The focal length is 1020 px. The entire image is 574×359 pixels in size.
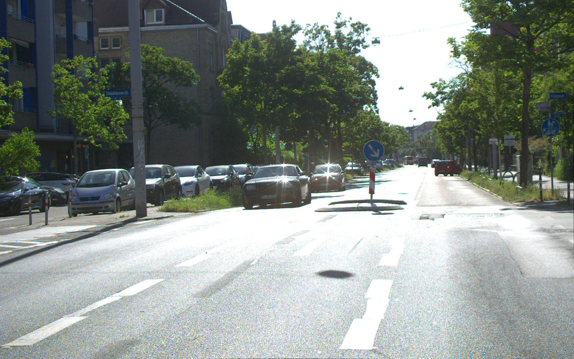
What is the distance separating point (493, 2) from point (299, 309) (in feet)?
88.4

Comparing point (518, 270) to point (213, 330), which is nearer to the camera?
point (213, 330)

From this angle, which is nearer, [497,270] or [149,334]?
[149,334]

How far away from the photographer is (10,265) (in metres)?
15.6

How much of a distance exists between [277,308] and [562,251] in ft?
23.0

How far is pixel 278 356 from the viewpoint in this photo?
7.96 meters

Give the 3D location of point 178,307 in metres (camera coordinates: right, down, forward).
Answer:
(-1.10, 1.35, 10.54)

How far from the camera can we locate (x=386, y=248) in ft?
53.2

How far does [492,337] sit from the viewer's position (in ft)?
28.7

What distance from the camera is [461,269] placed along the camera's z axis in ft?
44.7

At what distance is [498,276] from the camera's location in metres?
12.9

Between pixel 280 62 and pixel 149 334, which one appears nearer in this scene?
pixel 149 334

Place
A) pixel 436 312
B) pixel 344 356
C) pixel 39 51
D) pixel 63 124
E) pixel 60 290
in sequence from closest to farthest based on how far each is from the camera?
pixel 344 356 → pixel 436 312 → pixel 60 290 → pixel 39 51 → pixel 63 124

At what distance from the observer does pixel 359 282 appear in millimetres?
12338

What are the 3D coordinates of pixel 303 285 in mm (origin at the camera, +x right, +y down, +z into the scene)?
(223, 1289, 12087)

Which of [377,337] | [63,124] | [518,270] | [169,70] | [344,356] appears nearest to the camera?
[344,356]

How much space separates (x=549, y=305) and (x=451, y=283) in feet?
5.96

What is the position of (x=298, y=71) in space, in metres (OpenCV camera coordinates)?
(0.65, -5.07, 49.98)

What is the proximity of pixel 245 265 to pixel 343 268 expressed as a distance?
1.47 meters

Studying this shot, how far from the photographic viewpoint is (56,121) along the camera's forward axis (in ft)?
231

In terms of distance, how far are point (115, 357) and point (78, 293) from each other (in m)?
4.13

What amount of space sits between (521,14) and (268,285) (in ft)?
81.5

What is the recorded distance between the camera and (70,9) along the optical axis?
70876 millimetres
